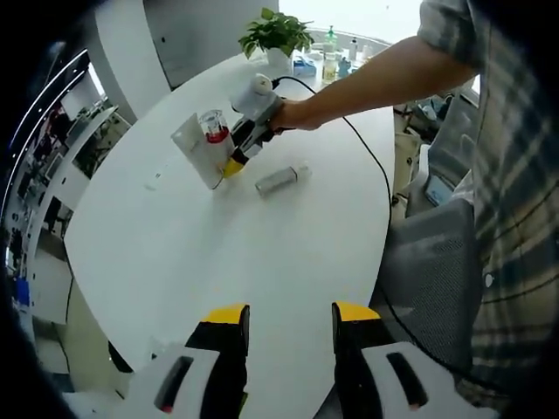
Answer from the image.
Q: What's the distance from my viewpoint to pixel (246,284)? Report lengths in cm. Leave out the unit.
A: 30.0
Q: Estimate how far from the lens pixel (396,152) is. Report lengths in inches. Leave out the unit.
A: 54.4
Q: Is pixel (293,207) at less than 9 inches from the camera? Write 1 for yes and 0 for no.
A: 0
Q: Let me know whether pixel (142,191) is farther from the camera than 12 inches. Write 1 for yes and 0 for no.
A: 1
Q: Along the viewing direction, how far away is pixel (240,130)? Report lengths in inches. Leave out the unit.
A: 13.2
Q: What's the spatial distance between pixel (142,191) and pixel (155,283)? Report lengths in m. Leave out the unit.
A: 0.275
